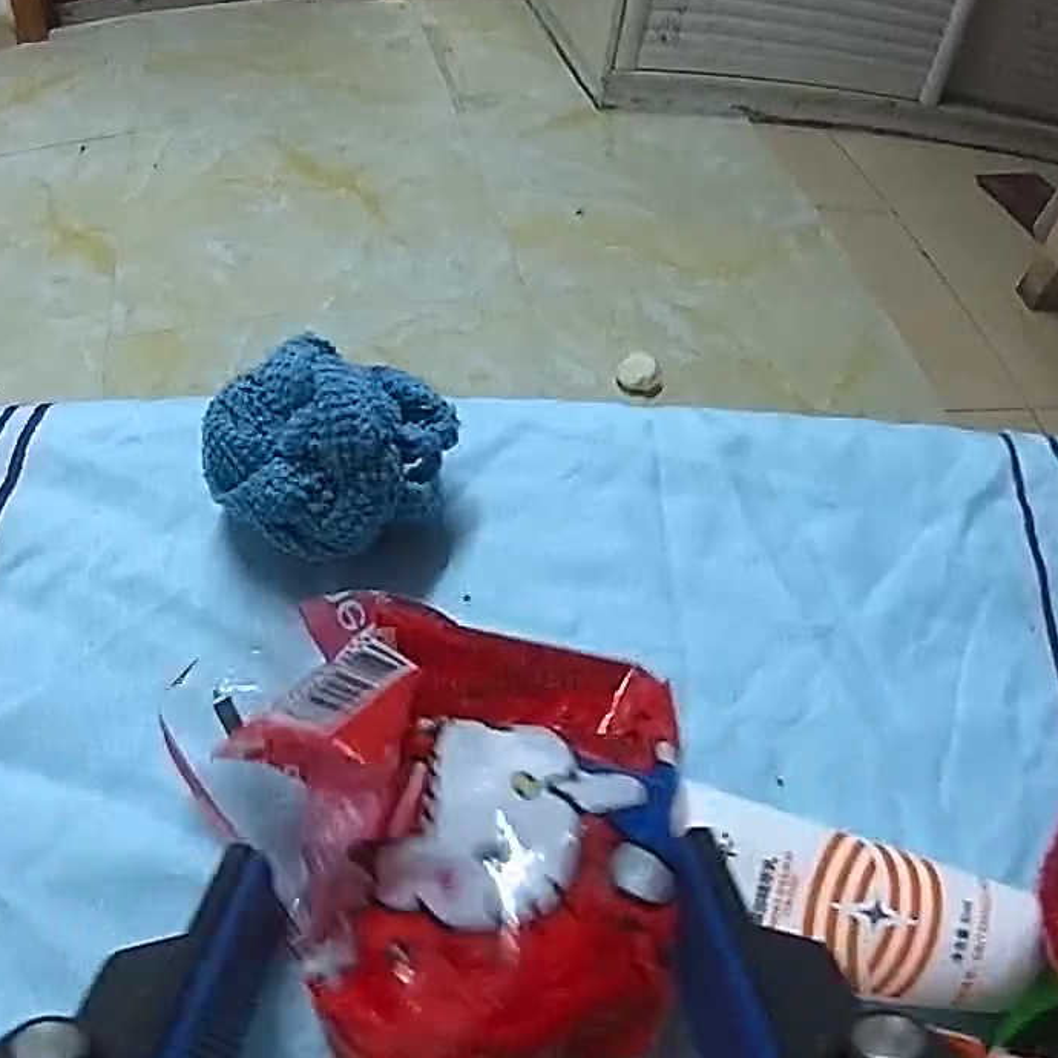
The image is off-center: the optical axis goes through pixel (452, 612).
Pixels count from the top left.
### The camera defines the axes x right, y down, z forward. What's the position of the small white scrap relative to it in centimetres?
(24.1, -35.2, 123.9)

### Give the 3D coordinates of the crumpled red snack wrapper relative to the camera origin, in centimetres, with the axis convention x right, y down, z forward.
(0.3, 3.1, 10.4)

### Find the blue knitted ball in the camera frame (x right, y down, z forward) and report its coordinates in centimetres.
(-2.0, -2.5, 13.9)

